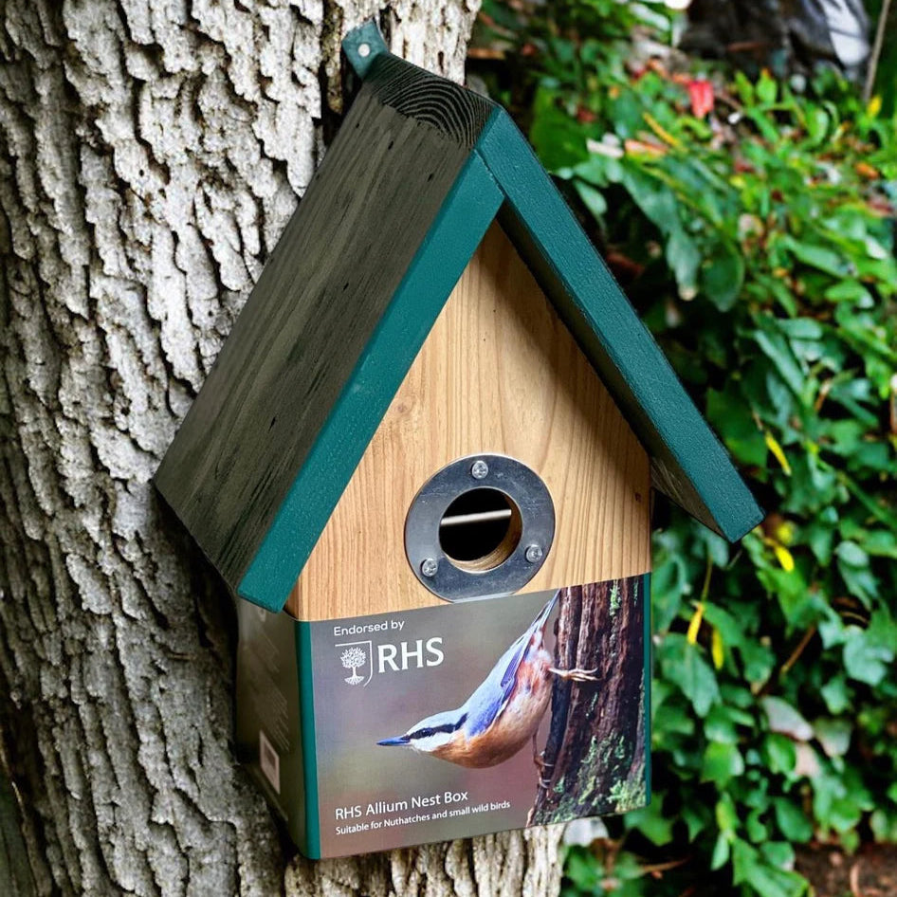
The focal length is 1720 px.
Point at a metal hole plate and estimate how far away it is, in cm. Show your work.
Pixel: (437, 507)
Endpoints: (414, 574), (541, 481)
Span in the image = √((541 - 414)² + (574 - 481)²) = 157 px
True span ≈ 6.2 cm
Distance from the camera = focal length · true span / span in the image = 1720 · 6.2 / 157 = 67.9 cm
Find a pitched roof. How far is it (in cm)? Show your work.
Pixel: (383, 322)
Endpoints: (160, 488), (568, 213)
Span in the image = √((568 - 160)² + (488 - 213)²) = 492 px
True span ≈ 18.6 cm
Distance from the camera = focal length · true span / span in the image = 1720 · 18.6 / 492 = 65.0 cm
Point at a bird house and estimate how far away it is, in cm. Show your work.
Pixel: (440, 485)
Endpoints: (429, 76), (446, 838)
Span in the image = √((446 - 429)² + (838 - 76)²) = 762 px
True span ≈ 29.9 cm
Distance from the camera = focal length · true span / span in the image = 1720 · 29.9 / 762 = 67.5 cm
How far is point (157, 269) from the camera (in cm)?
74.2
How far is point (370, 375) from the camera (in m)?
0.615
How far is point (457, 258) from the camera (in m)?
0.614
